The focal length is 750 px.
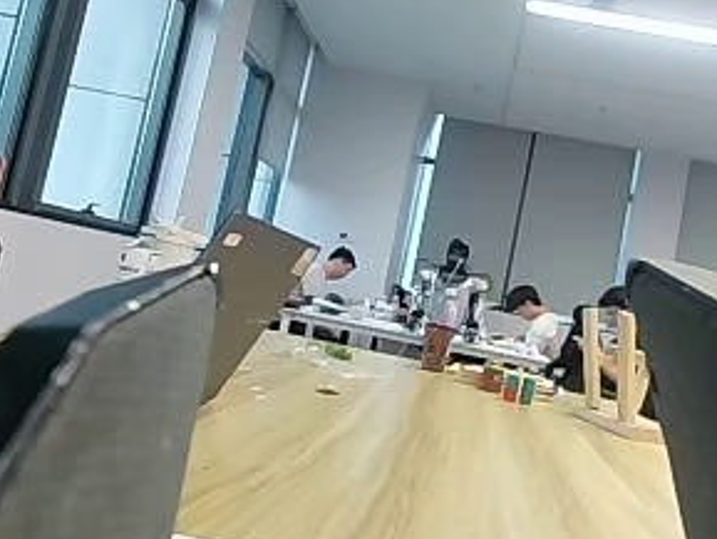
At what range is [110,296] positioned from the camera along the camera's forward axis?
79mm

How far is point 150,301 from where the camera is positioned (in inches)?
3.13

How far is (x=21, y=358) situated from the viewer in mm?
67

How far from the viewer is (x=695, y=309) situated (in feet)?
0.256

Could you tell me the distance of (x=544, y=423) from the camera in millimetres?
1354

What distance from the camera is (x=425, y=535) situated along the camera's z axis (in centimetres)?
60.5

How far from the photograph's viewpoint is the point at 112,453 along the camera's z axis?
0.073 metres

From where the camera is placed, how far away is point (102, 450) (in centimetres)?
7.1
